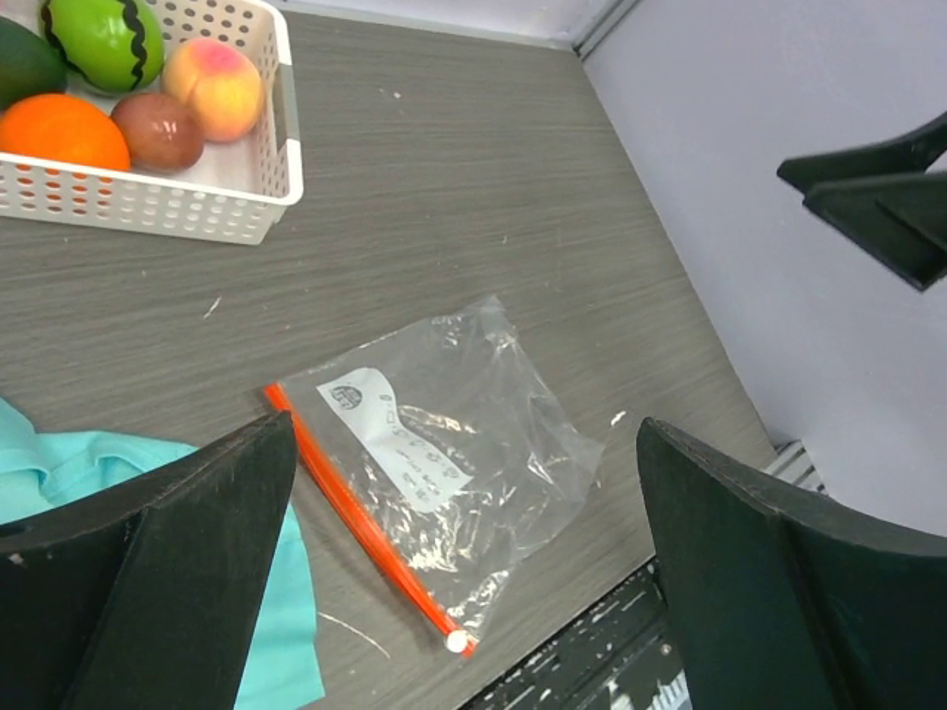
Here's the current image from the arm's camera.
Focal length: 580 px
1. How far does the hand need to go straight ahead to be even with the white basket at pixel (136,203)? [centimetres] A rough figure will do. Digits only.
27
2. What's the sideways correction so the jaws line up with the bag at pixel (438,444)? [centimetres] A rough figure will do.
left 3
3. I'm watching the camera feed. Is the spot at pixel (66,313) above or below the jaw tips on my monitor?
above
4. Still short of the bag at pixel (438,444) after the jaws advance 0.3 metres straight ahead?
no
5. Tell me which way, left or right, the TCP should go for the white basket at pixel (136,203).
left
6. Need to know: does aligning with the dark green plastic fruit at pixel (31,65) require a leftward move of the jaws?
yes
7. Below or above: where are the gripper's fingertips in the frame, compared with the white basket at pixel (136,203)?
below
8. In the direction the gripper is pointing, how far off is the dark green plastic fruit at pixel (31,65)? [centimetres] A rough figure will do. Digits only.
32
